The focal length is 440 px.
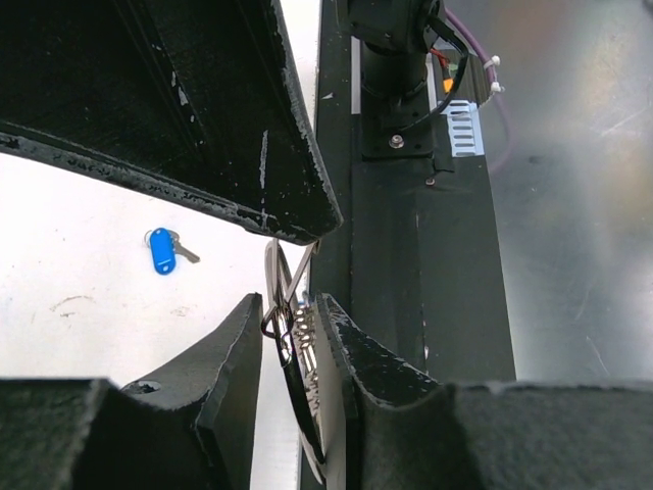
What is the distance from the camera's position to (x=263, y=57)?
0.295ft

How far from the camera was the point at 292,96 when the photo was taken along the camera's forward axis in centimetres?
9.4

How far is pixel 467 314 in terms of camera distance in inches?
14.73

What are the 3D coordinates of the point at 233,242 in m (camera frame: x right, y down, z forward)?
(-0.090, -0.002, 0.420)

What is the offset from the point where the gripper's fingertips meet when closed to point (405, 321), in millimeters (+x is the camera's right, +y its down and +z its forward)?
(78, 44, 228)

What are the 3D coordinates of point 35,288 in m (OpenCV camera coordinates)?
(-0.290, 0.043, 0.418)

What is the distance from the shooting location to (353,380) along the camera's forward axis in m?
0.08

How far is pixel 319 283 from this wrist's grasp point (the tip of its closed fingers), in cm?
25.2

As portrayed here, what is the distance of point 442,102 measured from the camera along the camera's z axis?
0.47 meters

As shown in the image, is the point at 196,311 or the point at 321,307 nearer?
the point at 321,307

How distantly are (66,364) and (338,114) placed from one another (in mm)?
364

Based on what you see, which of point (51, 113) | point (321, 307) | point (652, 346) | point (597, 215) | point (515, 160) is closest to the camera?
point (51, 113)

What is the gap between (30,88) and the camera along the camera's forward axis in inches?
2.98

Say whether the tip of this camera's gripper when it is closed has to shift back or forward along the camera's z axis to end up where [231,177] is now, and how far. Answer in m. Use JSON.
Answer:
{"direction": "back", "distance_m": 0.049}

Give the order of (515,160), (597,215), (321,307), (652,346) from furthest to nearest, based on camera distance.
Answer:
(515,160) → (597,215) → (652,346) → (321,307)

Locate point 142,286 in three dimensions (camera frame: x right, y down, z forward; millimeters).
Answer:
(-175, 39, 409)

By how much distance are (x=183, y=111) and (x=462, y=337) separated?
1.068 ft

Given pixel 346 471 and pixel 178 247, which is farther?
pixel 178 247

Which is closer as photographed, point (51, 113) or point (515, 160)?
point (51, 113)

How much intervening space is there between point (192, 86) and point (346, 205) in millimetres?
347

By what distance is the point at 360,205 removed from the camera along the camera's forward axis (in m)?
0.43

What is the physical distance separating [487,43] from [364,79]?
0.15 metres

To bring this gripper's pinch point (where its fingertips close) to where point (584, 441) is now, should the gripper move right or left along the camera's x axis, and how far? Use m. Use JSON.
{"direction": "right", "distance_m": 0.030}

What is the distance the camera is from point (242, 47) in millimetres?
89

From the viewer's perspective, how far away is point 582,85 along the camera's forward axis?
1.517 ft

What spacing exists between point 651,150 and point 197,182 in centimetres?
46.7
